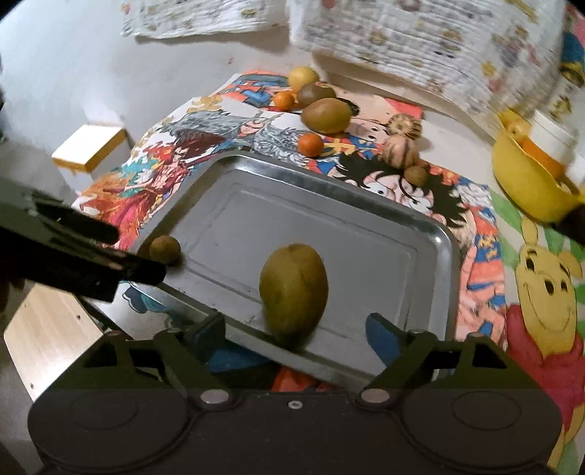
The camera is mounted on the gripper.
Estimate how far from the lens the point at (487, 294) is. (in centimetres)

Depth: 22.5 cm.

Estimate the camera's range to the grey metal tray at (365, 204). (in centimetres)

Close to 29.3 cm.

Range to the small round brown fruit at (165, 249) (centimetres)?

Its depth is about 22.8 cm.

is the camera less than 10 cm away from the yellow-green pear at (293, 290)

No.

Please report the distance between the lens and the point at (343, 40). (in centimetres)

Close to 35.0 cm.

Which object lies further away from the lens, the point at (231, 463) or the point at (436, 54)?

Probably the point at (436, 54).

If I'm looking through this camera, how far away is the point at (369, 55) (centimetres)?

It's about 36.7 cm away.

